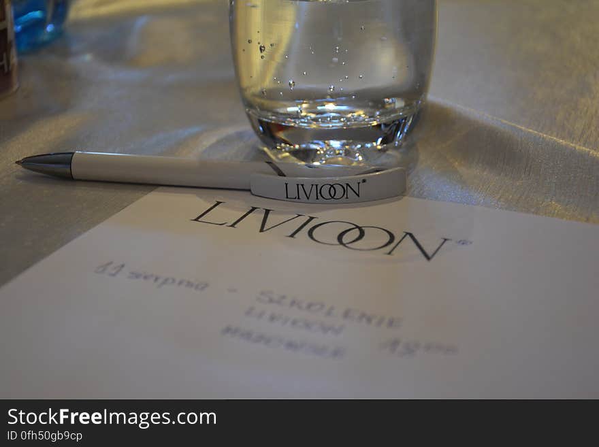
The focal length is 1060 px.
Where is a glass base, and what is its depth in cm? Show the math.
Position in the image: (335, 141)
Endpoints: (261, 140), (403, 143)
Size in pixels = √((403 − 261)² + (143 − 140)²) = 142 px
Actual size ≈ 5.4 cm
Depth = focal length × actual size ÷ size in pixels = 1060 × 5.4 ÷ 142 = 40.3 cm
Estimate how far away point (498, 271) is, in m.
0.330
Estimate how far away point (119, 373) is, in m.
0.290
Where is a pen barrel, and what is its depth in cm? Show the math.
Position in the image: (165, 171)
Endpoints: (71, 165), (267, 172)
Size in pixels = √((267 − 71)² + (172 − 165)²) = 196 px
Actual size ≈ 7.2 cm
Depth = focal length × actual size ÷ size in pixels = 1060 × 7.2 ÷ 196 = 38.9 cm
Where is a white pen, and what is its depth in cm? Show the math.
Position in the image: (222, 175)
Endpoints: (15, 162), (402, 186)
Size in pixels = √((402 − 15)² + (186 − 162)²) = 388 px
Actual size ≈ 14.2 cm
Depth = focal length × actual size ÷ size in pixels = 1060 × 14.2 ÷ 388 = 38.8 cm
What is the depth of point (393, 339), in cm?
30.0
